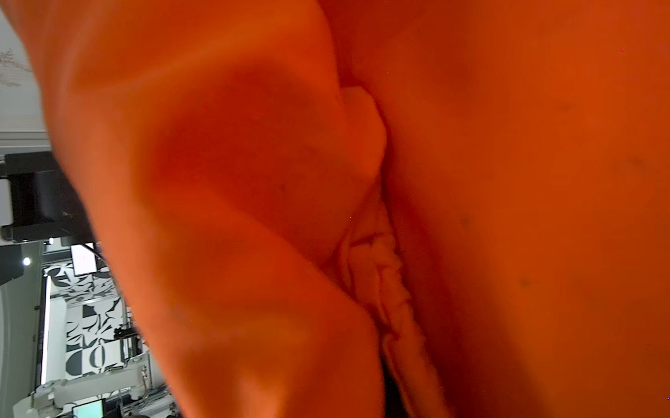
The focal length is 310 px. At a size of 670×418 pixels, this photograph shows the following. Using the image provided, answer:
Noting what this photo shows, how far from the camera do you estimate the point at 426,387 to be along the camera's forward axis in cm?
6.9

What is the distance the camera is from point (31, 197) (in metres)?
0.237

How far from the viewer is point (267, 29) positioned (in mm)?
52

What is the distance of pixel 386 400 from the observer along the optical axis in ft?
0.234

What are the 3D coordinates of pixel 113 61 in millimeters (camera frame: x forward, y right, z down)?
(50, -37, -23)

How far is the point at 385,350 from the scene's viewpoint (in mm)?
71

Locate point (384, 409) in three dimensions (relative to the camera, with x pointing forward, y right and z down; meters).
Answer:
(0.069, 0.011, 0.040)

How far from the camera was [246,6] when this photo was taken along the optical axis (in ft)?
0.170

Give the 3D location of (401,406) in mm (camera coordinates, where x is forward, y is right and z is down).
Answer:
(70, 14, 40)

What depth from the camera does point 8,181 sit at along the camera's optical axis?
9.11 inches

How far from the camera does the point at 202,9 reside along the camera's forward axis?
5.1 cm

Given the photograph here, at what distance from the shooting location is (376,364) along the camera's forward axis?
0.215ft
